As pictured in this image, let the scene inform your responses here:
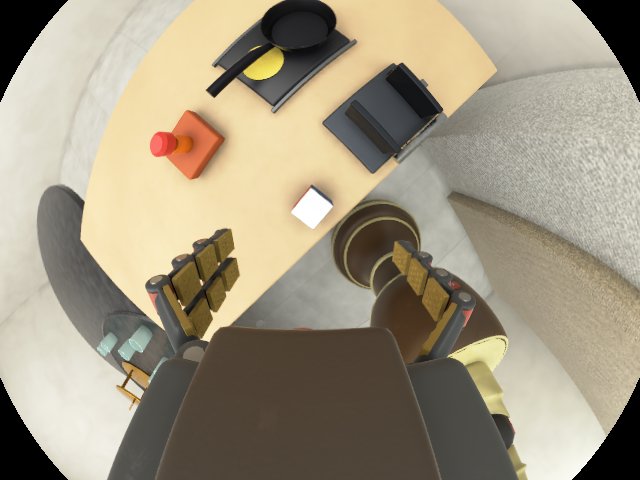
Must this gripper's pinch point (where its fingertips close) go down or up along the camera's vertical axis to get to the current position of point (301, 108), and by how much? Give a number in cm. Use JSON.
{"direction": "up", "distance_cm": 24.2}

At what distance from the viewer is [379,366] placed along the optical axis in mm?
24

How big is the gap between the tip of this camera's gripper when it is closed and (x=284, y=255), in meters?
0.27

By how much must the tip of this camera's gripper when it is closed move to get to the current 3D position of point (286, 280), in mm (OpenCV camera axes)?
(-222, 264, 1219)

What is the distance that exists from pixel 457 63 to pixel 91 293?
1557 millimetres

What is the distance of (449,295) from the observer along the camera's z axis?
0.10 m

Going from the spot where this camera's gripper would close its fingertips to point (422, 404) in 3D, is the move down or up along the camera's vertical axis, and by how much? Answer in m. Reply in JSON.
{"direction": "down", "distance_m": 0.027}

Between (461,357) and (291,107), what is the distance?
592mm

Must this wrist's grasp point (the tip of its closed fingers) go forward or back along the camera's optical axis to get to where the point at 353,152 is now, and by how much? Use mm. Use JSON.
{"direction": "forward", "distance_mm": 171}

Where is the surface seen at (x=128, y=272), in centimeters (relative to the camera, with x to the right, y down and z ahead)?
(-58.7, 10.0, 44.8)

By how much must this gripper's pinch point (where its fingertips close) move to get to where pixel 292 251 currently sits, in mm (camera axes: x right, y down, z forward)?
(-51, 14, 255)

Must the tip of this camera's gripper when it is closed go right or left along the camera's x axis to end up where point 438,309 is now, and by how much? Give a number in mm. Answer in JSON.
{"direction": "right", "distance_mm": 70}

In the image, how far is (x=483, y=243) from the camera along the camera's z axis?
1.02 meters

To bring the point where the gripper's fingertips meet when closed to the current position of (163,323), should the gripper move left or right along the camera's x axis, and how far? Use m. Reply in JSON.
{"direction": "left", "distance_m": 0.060}

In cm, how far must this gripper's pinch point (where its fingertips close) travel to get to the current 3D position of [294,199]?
23.5

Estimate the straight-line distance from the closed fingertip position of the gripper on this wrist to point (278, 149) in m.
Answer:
0.26

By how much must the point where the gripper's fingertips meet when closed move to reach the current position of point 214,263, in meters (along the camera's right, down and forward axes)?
(-0.067, 0.006, -0.039)

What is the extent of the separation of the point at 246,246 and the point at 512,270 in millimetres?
1300

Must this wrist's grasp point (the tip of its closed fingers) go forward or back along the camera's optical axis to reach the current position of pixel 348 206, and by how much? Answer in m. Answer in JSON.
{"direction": "forward", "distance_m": 0.221}

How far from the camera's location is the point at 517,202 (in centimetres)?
55.6
